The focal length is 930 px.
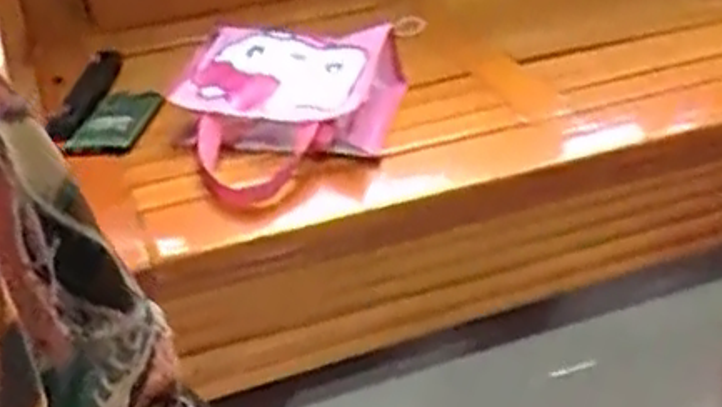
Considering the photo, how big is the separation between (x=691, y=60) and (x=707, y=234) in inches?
8.75

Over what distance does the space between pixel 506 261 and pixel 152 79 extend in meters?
0.499

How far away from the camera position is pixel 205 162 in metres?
1.003

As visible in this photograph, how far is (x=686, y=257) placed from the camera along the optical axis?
4.066 feet

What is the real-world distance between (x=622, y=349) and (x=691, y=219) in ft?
0.918

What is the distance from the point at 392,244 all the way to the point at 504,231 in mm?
138

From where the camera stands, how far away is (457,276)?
1.077 m

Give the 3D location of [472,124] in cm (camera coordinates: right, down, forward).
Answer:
(13.7, -9.7, 114.6)

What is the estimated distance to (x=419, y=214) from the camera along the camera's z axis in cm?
105.9

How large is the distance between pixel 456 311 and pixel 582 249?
188 millimetres

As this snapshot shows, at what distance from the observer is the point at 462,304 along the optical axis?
3.588 ft

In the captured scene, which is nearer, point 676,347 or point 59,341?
point 59,341

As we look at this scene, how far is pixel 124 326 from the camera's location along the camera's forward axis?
279 millimetres

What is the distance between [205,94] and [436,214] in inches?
11.68

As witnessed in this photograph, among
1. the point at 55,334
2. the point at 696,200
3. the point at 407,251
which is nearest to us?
the point at 55,334

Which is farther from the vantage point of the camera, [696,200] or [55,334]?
[696,200]

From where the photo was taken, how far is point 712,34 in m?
1.182

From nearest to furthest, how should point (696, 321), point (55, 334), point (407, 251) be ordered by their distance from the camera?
point (55, 334)
point (407, 251)
point (696, 321)

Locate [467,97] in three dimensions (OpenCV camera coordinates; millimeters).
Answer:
(137, -136, 1196)

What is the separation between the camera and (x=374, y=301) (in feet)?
3.506

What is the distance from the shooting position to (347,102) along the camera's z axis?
110.5cm

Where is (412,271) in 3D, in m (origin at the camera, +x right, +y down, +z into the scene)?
(0.058, 0.076, 1.051)

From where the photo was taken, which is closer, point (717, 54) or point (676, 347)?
point (717, 54)
